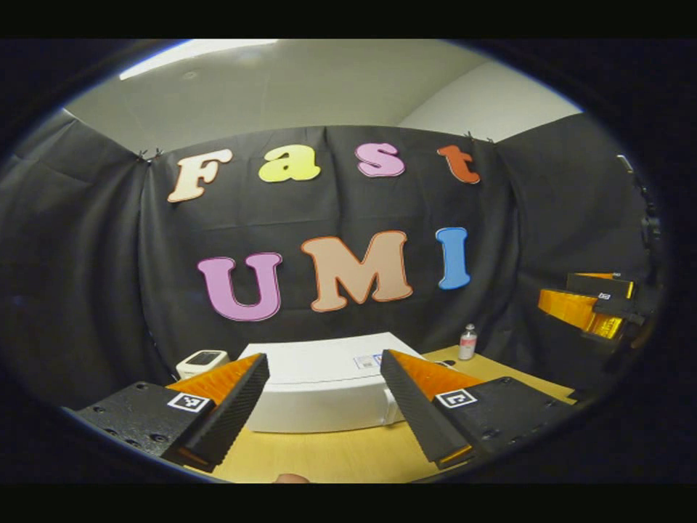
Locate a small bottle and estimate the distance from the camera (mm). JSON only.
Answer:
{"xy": [469, 341], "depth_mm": 713}

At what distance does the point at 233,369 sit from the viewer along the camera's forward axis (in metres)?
0.101

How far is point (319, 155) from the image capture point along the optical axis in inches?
31.50

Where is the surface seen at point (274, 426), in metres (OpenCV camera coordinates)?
(-0.143, 0.404, 0.360)

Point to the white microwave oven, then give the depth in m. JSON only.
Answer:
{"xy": [327, 396], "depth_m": 0.356}

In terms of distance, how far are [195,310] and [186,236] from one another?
1.040ft

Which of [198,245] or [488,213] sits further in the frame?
[488,213]

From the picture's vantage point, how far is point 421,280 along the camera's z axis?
33.00 inches

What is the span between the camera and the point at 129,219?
597 mm

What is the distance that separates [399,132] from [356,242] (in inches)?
24.23

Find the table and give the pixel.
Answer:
(327, 454)

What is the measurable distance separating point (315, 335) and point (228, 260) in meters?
0.426

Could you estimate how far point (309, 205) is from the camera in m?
0.785

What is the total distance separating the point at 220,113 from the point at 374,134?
1211 mm

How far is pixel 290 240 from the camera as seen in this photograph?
2.526ft

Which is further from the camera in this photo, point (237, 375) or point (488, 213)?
point (488, 213)

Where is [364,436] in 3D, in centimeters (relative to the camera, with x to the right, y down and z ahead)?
(5.5, 44.1, 37.7)

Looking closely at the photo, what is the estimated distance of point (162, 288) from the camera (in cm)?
66.3

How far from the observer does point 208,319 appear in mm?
703
